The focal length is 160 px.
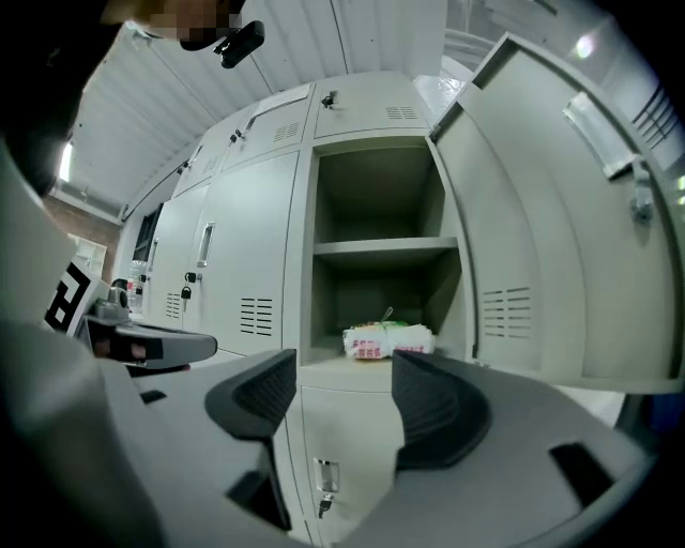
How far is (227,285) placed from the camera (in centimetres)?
26.6

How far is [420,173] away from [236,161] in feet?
1.658

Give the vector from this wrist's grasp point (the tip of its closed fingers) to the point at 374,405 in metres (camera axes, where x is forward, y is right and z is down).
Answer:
(0.079, 0.050, 0.135)

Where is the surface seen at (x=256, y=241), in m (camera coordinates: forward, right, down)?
(0.271, -0.158, -0.054)

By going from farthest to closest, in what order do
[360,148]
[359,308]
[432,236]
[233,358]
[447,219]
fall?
[359,308] → [432,236] → [447,219] → [360,148] → [233,358]

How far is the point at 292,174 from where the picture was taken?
287 millimetres

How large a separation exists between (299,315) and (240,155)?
461 mm

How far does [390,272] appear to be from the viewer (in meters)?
0.547

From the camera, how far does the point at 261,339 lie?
23.3 cm

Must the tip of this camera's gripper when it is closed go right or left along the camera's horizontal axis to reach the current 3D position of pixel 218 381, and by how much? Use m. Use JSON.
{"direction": "left", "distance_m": 0.036}

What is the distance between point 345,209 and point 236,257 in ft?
1.399

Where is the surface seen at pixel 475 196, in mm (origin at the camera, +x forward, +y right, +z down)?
(185, 195, -110)

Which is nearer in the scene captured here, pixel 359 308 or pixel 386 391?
pixel 386 391

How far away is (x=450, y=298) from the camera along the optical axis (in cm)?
34.2

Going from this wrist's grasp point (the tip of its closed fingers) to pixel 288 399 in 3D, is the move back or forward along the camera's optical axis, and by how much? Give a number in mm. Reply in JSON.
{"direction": "back", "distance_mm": 32}

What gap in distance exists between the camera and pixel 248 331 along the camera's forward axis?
24.0 centimetres

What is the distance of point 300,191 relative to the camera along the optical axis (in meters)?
0.274

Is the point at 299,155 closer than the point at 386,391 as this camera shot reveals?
No

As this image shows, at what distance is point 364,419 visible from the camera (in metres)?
0.183

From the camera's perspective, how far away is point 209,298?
270 millimetres

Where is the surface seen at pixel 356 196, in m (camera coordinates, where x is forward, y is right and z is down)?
(0.496, 0.045, -0.243)

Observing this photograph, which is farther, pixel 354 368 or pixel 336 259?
pixel 336 259

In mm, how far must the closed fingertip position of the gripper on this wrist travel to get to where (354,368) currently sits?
142

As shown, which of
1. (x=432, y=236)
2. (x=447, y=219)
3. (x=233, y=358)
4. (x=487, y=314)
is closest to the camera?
(x=487, y=314)

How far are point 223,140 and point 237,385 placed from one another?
73.9 cm

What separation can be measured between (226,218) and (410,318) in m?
0.655

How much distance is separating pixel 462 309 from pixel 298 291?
12.64 inches
